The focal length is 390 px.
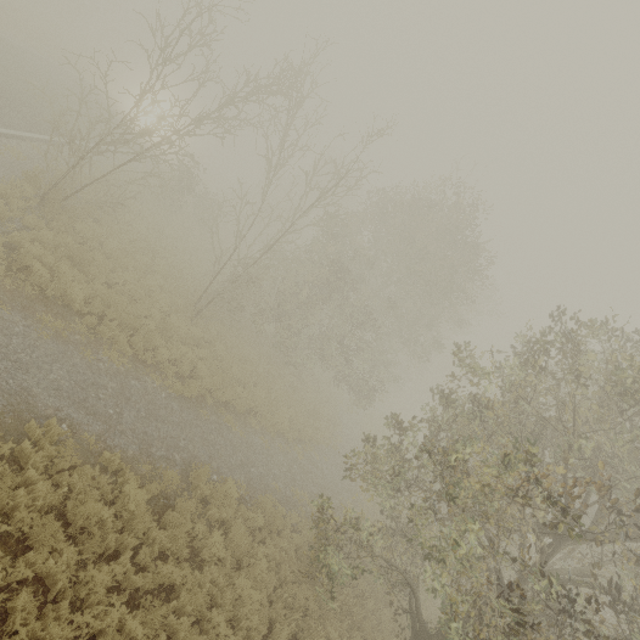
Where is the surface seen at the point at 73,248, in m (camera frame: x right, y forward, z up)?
(-7.65, 11.72, 2.21)

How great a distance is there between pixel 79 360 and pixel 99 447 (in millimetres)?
2494

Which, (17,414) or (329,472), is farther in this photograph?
(329,472)

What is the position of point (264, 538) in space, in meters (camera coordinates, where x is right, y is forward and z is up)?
(-1.60, 11.10, -6.20)

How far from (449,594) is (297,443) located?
1041 cm

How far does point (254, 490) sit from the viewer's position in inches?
491

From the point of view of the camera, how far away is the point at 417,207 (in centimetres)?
2297

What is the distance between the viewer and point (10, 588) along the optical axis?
18.2 ft

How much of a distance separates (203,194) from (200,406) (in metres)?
18.8

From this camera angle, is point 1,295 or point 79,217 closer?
point 1,295

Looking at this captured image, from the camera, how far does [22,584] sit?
18.7 ft

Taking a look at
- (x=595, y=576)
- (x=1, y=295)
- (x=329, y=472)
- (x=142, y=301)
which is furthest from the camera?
(x=329, y=472)

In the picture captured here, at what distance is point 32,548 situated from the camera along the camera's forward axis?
6116 millimetres

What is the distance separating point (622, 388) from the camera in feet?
28.9

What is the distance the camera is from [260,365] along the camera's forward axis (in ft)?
63.1

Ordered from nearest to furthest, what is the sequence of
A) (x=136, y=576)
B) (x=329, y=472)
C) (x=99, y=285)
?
(x=136, y=576) → (x=99, y=285) → (x=329, y=472)

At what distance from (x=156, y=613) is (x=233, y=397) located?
27.6ft

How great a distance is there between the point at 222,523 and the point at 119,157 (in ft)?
75.4

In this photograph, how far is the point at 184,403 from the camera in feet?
40.6

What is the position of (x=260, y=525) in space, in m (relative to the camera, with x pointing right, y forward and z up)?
(-1.65, 10.71, -5.61)

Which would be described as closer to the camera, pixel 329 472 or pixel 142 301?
pixel 142 301
